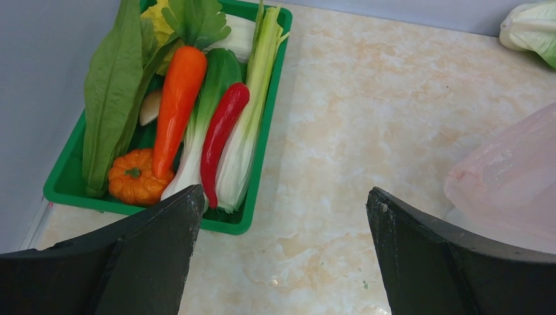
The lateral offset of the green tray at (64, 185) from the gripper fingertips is 0.263 m left.
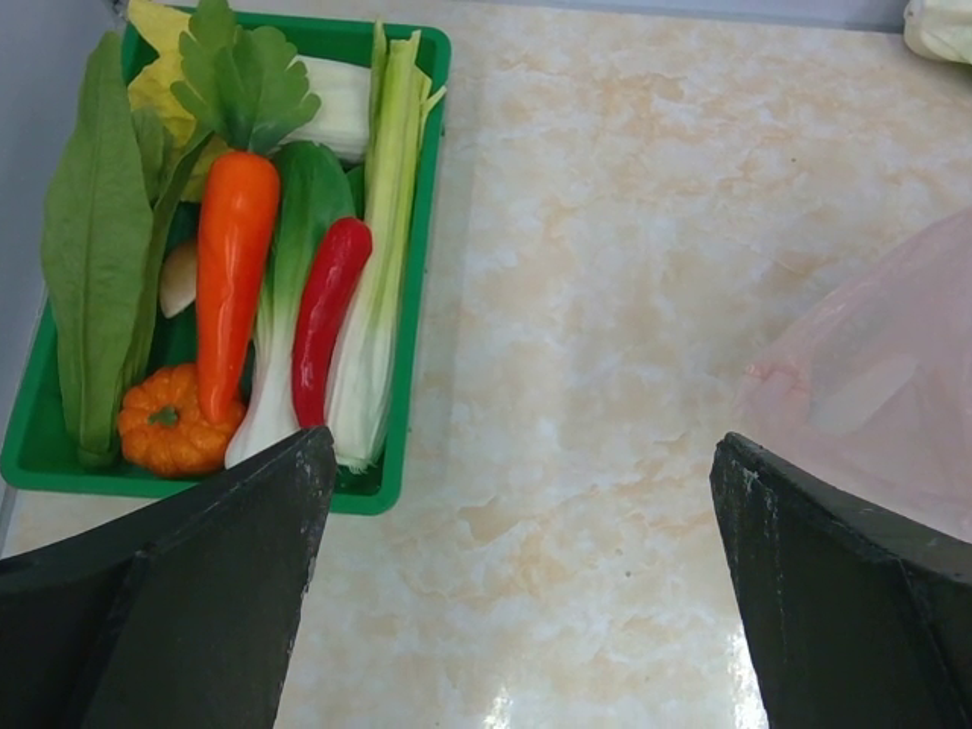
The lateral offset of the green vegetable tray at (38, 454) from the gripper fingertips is 0.304 m left.
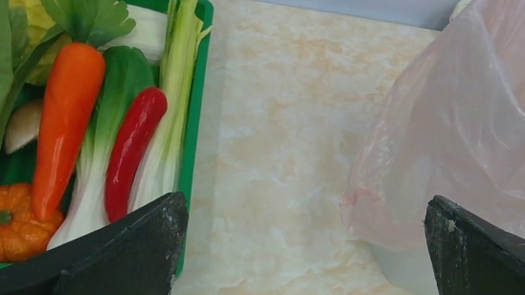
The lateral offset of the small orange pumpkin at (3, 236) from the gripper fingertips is 0.246 m left.
